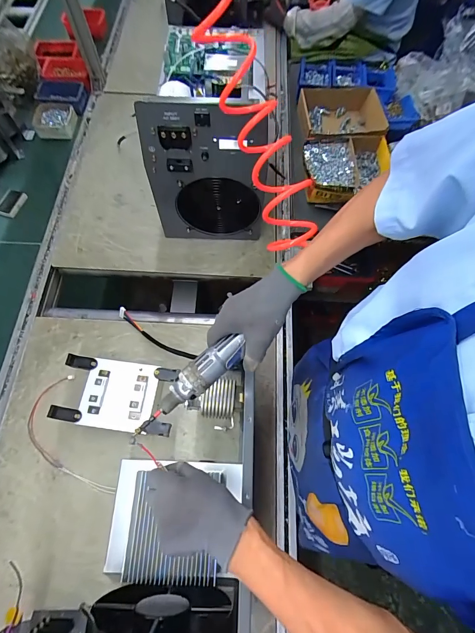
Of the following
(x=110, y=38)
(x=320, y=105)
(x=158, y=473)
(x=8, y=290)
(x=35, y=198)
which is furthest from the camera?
(x=110, y=38)

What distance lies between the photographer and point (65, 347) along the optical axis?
2.567 feet

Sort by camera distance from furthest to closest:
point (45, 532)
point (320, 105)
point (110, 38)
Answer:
point (110, 38) → point (320, 105) → point (45, 532)

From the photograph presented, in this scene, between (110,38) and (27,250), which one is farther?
(110,38)

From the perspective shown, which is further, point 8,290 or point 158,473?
point 8,290

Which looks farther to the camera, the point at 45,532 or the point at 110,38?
the point at 110,38

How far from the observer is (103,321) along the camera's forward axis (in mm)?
815

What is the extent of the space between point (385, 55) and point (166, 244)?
1192 millimetres

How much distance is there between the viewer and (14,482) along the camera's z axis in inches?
26.34

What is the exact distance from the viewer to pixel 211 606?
48.9 centimetres

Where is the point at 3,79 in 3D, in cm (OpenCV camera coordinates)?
(-70.2, -71.2, 98.2)

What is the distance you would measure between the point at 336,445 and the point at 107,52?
1494 millimetres

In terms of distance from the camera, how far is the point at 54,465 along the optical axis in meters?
0.69

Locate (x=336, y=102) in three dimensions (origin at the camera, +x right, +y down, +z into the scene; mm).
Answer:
(323, -702, 1072)

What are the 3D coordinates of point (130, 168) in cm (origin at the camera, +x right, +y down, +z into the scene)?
(-32.3, -44.6, 98.4)

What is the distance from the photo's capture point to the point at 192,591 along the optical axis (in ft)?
1.66

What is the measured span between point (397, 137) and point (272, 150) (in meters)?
0.76

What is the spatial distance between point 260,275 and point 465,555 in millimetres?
718

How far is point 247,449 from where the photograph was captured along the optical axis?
0.47 m

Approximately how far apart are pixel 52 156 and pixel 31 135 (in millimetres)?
87

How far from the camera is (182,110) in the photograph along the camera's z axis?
56.5 centimetres

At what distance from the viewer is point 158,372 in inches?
27.80

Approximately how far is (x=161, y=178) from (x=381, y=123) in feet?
2.64
